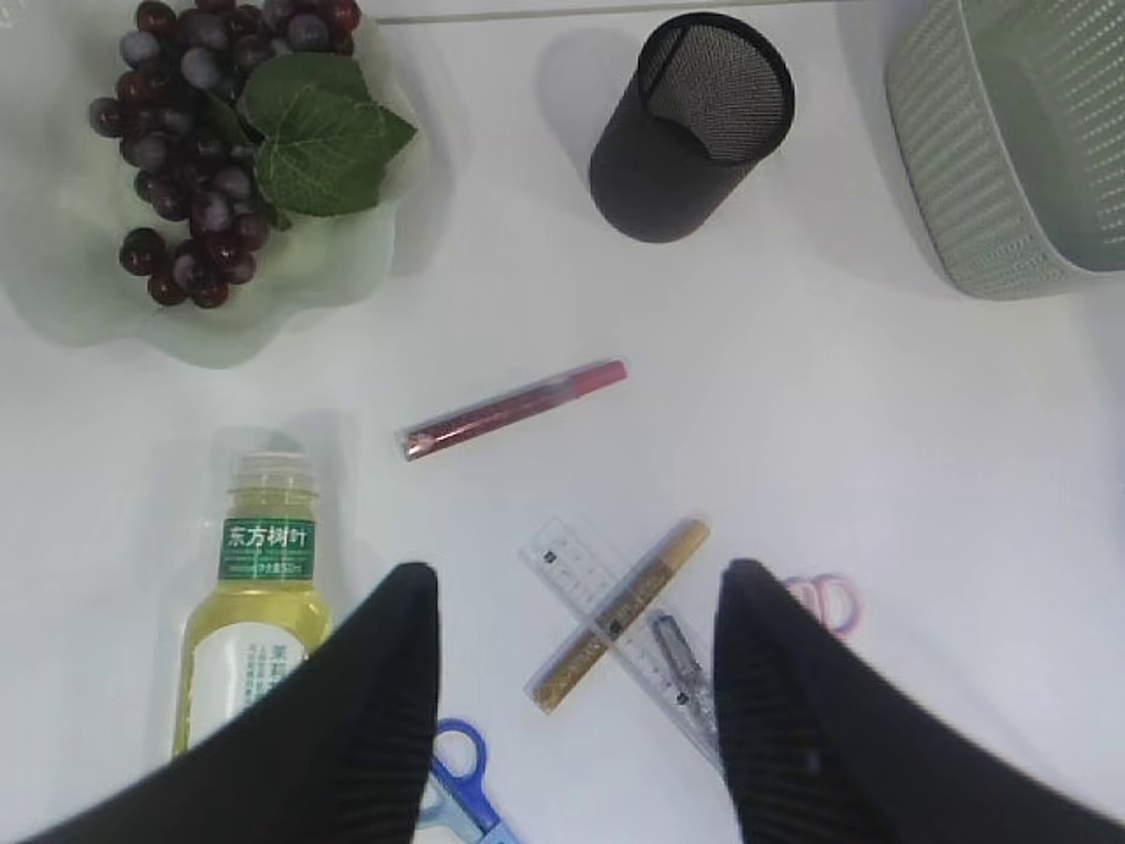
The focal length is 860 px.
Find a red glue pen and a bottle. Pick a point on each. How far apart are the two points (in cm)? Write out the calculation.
Red glue pen: pixel (512, 405), depth ≈ 46.9 cm
Bottle: pixel (255, 616), depth ≈ 37.2 cm
Difference across the image ≈ 13.6 cm
Depth difference = 46.9 − 37.2 = 9.7 cm
Total distance = √(difference across the image² + depth difference²) = √(13.6² + 9.7²) = 16.7 cm
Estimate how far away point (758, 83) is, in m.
0.461
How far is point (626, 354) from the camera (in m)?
0.500
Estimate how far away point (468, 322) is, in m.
0.483
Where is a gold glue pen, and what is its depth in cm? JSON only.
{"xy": [677, 551], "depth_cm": 47.2}
